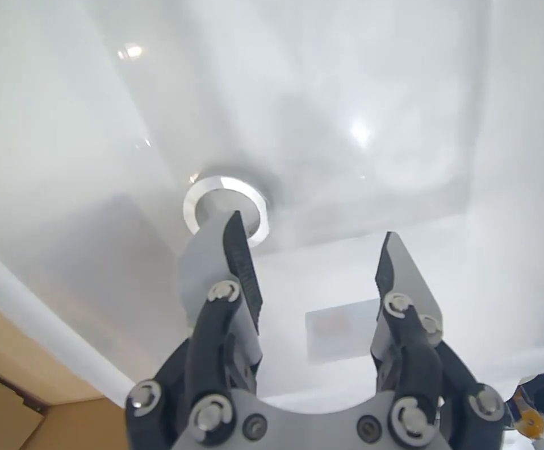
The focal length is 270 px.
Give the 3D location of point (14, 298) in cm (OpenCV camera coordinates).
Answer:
(-19.7, 5.6, 21.1)

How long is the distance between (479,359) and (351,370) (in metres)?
0.134

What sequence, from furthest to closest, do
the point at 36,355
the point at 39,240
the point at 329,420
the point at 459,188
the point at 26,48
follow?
the point at 36,355 > the point at 39,240 > the point at 459,188 > the point at 26,48 > the point at 329,420

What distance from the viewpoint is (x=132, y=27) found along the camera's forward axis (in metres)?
0.126

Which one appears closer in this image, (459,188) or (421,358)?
(421,358)

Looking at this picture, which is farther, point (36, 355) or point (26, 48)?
point (36, 355)

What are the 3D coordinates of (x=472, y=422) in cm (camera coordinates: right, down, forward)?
(5.0, 4.9, 5.8)

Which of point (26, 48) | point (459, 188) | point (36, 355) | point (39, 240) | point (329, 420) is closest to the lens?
point (329, 420)

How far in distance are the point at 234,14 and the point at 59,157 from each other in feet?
0.394

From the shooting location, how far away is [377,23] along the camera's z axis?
0.120 m

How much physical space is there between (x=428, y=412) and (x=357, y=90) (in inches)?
5.36

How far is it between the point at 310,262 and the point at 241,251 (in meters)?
0.082

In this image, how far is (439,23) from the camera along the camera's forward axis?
0.118 meters

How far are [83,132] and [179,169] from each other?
0.051m

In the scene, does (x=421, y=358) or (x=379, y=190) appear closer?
(x=421, y=358)

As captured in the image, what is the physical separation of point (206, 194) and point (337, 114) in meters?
0.084

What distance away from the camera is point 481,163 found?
14.9cm

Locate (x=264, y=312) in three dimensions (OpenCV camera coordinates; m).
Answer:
(-0.006, 0.071, 0.220)

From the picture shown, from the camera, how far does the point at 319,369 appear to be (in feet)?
0.861

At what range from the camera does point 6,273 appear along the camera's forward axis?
202 mm

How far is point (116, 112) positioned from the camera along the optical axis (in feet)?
0.475

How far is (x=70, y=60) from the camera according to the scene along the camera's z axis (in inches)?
5.23

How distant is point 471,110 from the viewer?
135 mm
